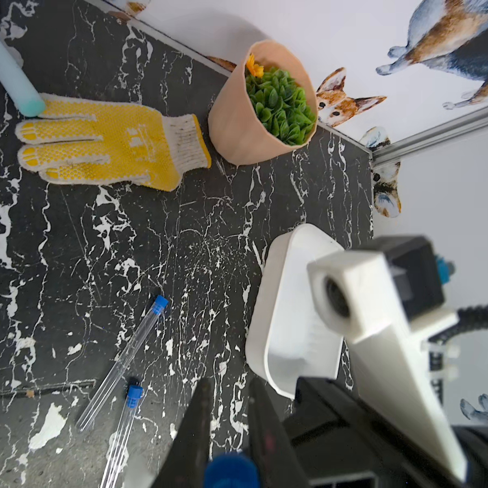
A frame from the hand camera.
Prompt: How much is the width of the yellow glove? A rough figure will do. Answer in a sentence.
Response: That'd be about 10cm.

